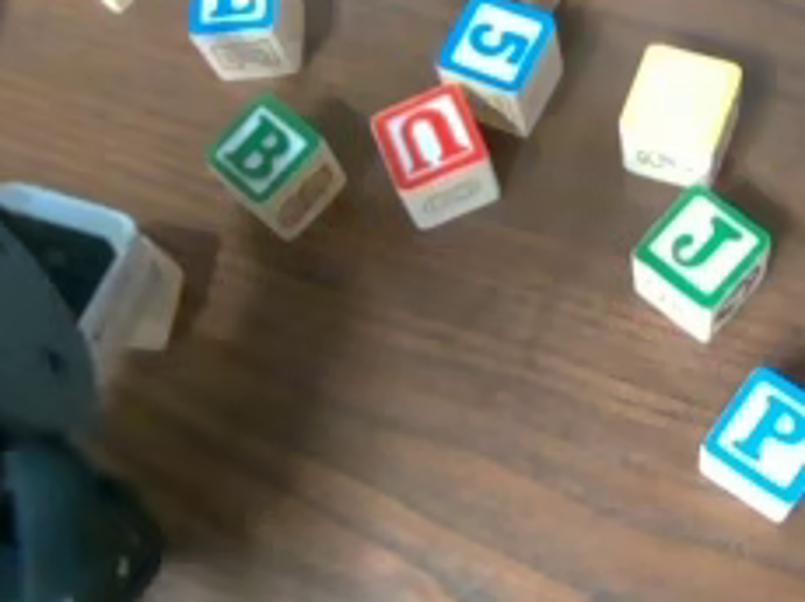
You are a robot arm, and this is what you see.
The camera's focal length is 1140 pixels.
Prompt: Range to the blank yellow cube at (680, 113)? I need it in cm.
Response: 34.5 cm

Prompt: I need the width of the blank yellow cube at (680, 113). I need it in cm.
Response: 3.3 cm

